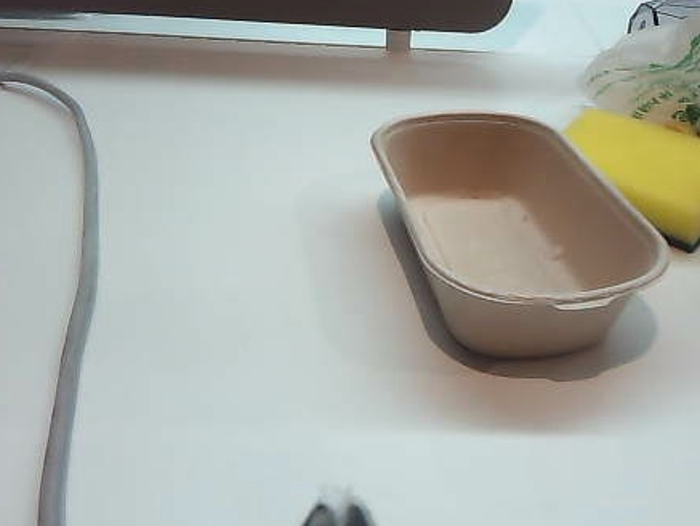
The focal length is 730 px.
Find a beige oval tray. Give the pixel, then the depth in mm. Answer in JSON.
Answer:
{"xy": [521, 230], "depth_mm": 406}

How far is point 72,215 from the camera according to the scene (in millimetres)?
421

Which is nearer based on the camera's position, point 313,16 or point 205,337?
point 205,337

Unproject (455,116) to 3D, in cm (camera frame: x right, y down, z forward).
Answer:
(6.3, -8.7, 42.8)

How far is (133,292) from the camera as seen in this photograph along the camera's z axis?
0.36m

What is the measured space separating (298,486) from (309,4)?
48.2cm

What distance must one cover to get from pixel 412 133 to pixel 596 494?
0.758ft

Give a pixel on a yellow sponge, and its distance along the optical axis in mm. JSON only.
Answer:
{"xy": [657, 173], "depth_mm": 396}

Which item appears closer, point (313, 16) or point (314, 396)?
point (314, 396)

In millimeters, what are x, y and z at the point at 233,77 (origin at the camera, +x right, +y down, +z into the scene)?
(-96, -152, 601)

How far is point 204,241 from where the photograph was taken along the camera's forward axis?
40.0cm

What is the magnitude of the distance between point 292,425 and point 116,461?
65 mm

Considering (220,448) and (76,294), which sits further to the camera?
(76,294)

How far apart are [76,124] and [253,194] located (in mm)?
163

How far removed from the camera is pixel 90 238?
1.319 ft

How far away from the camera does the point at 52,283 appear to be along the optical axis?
14.54 inches

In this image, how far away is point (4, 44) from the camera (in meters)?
0.66

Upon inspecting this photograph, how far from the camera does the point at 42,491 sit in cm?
26.7

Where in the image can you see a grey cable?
(74,318)

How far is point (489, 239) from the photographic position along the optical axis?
15.77 inches
